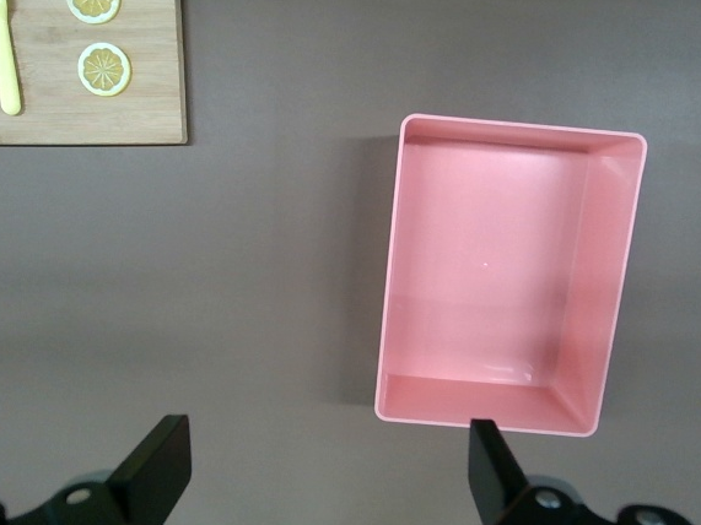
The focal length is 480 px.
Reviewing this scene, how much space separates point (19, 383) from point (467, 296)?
23.36 inches

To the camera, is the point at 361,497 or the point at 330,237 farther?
the point at 361,497

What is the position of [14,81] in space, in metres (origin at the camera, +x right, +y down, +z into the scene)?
(-0.384, -0.207, 0.547)

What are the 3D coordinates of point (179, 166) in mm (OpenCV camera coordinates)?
(-205, -116, 575)

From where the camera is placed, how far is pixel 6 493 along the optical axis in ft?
2.173

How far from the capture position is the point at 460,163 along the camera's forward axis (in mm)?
561

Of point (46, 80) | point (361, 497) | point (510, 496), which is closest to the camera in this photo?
point (510, 496)

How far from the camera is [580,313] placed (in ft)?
1.809

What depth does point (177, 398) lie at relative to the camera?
0.628 meters

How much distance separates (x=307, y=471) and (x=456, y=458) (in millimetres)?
199

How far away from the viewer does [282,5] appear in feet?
1.762

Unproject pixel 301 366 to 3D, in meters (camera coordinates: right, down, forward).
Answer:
(-0.063, 0.133, 0.614)

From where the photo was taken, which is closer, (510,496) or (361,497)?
(510,496)

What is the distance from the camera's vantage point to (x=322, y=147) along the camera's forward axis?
1.851 ft

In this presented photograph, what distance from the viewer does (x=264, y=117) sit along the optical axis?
560 millimetres

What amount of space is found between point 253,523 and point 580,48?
2.408 feet

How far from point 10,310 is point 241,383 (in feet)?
1.011

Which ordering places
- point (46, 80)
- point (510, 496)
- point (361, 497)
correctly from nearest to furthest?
point (510, 496) < point (46, 80) < point (361, 497)

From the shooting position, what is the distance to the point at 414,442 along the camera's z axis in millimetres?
626

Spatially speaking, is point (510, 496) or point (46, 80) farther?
point (46, 80)

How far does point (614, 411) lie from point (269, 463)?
1.503ft

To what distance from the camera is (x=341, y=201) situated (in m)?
0.574

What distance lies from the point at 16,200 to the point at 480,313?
59.1 cm
